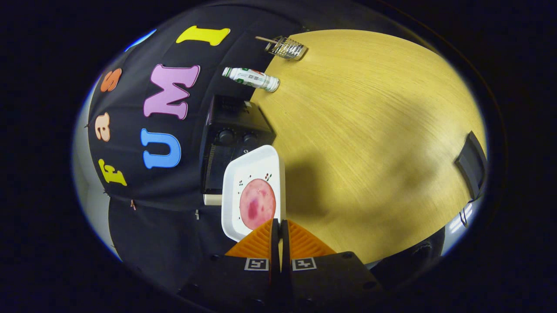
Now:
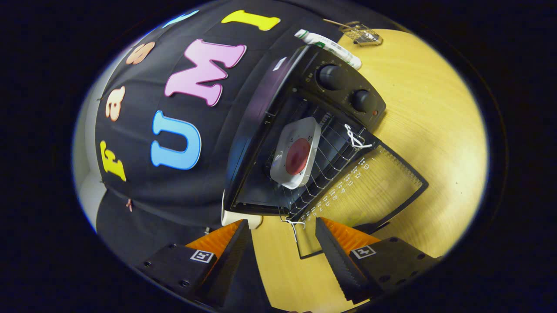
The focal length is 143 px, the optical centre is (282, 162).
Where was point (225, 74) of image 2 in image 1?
[187, 94]
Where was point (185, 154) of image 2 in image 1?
[170, 156]
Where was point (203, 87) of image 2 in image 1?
[172, 106]
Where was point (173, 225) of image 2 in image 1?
[170, 213]
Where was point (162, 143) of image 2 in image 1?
[151, 151]
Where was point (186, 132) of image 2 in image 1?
[167, 141]
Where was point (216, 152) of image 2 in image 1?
[192, 151]
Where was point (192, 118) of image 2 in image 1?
[170, 129]
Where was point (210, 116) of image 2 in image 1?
[183, 126]
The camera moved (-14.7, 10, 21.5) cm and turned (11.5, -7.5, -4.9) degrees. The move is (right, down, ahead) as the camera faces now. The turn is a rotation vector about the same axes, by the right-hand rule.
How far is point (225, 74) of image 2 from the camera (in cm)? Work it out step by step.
Match in image 1: (187, 94)
Lens distortion: too large to triangulate
Depth ≈ 47.2 cm
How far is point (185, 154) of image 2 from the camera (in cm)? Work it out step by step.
Match in image 1: (170, 156)
Lens distortion: too large to triangulate
Depth ≈ 61.0 cm
